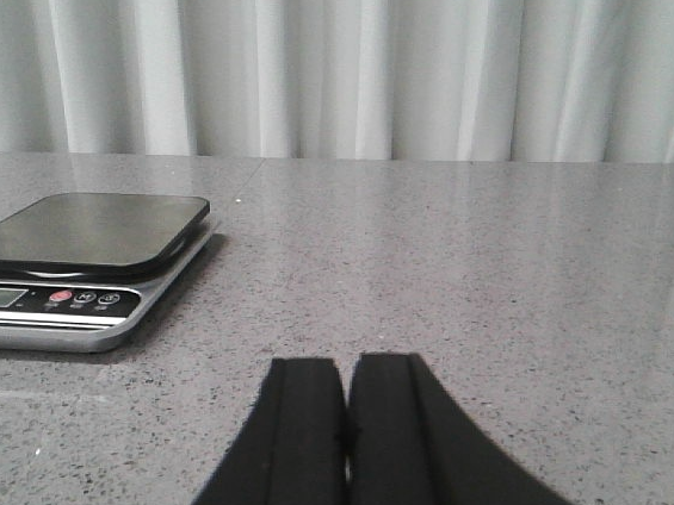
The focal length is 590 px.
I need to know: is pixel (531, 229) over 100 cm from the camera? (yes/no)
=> No.
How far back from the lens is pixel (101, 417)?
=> 27.8 cm.
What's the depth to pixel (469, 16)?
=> 72.4 cm.
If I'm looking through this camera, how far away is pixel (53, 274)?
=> 36.1 cm.
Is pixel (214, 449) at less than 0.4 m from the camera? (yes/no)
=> Yes.
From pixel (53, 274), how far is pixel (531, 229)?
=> 38.8 cm.
